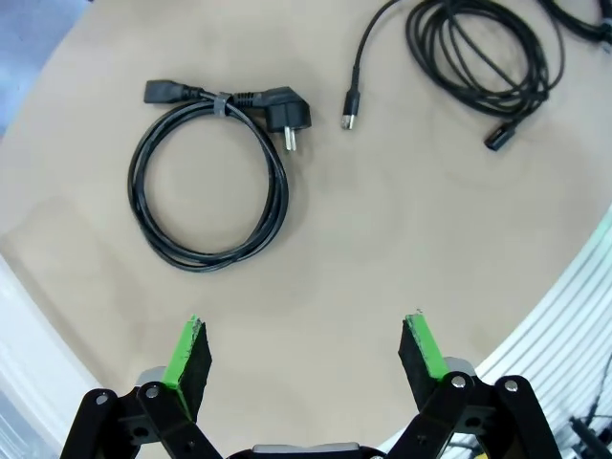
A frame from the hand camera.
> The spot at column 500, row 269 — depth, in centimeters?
around 29.9 centimeters
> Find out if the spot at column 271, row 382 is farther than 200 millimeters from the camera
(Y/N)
Y
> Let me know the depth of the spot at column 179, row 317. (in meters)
around 0.326 meters
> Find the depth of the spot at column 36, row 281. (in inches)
around 13.2 inches
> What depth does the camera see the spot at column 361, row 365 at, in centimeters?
around 32.1 centimeters
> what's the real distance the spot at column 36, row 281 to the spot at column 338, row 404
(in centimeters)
around 38.3 centimeters
